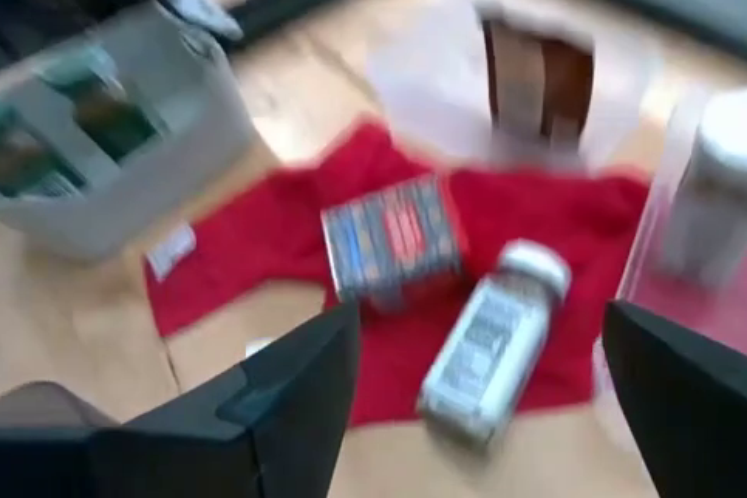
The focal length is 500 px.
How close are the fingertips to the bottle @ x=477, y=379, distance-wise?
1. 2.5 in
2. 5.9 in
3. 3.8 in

2.

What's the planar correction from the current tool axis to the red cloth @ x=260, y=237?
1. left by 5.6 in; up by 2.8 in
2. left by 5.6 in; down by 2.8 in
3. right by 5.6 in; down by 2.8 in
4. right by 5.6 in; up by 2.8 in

2.

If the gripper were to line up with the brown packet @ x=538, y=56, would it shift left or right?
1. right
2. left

1.

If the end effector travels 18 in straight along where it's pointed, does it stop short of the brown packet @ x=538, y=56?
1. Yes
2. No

2.

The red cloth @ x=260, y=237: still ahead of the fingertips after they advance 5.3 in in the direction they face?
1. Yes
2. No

1.

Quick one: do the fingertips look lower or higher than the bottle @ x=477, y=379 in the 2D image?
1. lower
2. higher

2.

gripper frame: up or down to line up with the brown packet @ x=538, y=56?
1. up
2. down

1.

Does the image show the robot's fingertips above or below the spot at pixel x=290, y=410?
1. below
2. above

2.

